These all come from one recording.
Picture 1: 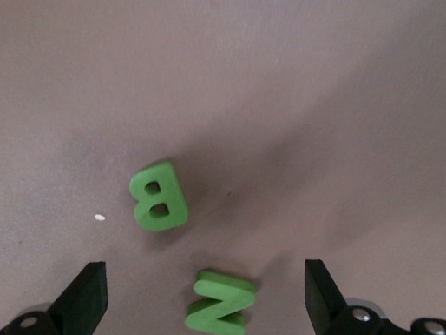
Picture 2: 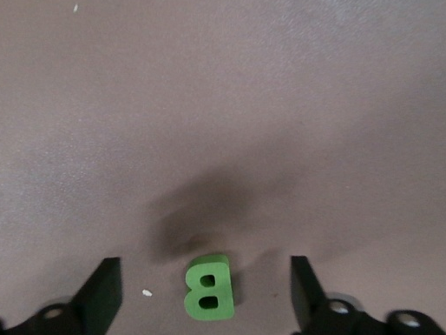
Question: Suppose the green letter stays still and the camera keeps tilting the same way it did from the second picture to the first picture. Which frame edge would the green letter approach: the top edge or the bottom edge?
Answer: The top edge.

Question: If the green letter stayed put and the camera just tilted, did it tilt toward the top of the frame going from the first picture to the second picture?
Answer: Yes.

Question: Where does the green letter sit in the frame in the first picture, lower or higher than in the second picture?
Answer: Higher.

